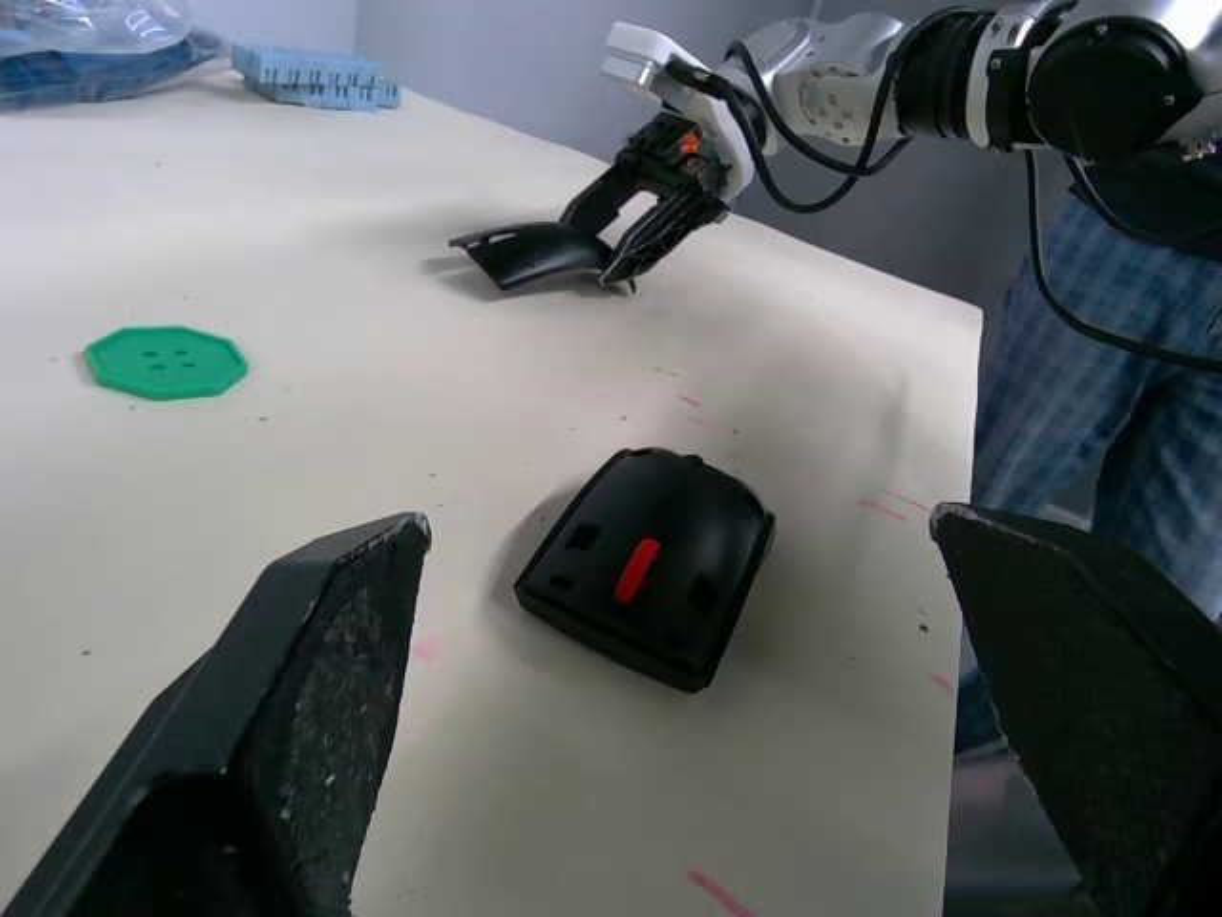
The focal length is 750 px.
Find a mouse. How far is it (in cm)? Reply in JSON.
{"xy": [646, 568], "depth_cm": 19.7}
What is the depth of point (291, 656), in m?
0.062
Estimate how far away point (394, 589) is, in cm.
8.9
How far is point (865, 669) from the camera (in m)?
0.225
